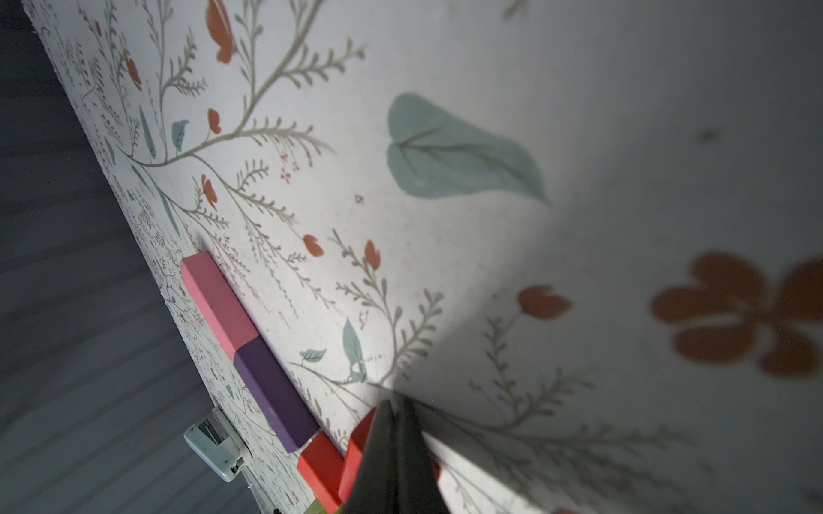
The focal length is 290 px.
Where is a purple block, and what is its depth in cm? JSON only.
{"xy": [289, 418], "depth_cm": 15.5}
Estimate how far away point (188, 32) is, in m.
0.10
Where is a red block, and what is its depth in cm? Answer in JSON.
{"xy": [321, 459], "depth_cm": 14.9}
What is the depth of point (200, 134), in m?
0.12
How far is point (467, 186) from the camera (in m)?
0.05
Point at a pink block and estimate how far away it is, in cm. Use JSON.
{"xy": [218, 304], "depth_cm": 16.5}
